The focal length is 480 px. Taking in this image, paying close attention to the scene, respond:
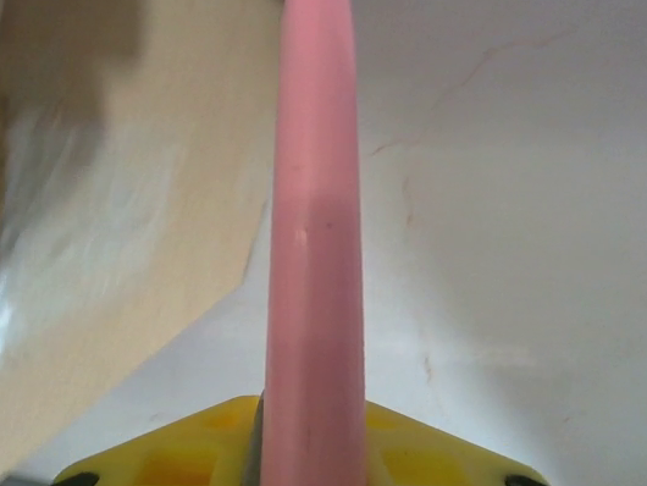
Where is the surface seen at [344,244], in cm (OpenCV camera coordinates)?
(0.3, 0.0, 6.3)

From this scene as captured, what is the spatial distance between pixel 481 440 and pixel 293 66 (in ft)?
0.75

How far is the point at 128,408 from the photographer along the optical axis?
0.29 metres

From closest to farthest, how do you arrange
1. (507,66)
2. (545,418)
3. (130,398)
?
(507,66)
(545,418)
(130,398)

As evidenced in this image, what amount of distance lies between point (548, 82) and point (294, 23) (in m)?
0.17

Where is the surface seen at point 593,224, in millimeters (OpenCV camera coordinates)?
(114, -8, 208)

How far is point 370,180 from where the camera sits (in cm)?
22.5

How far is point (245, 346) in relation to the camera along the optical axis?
10.21 inches

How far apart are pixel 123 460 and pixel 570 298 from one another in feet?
0.67

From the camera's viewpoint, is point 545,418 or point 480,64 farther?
point 545,418

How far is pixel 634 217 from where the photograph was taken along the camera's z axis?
0.670ft

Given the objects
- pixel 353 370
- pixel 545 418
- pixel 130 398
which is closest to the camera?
pixel 353 370

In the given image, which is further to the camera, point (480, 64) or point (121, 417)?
point (121, 417)

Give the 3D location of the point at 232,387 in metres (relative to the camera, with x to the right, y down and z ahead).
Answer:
(-0.052, 0.082, 0.268)

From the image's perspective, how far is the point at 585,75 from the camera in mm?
197

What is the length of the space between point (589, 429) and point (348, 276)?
221 mm

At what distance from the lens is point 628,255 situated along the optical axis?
0.682 feet

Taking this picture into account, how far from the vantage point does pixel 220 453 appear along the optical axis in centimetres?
7.0

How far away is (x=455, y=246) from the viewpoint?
223mm

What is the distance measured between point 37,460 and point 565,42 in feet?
1.30

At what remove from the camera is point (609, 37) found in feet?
0.63

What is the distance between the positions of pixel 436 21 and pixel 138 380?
0.25 metres

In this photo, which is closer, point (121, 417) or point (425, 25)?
point (425, 25)
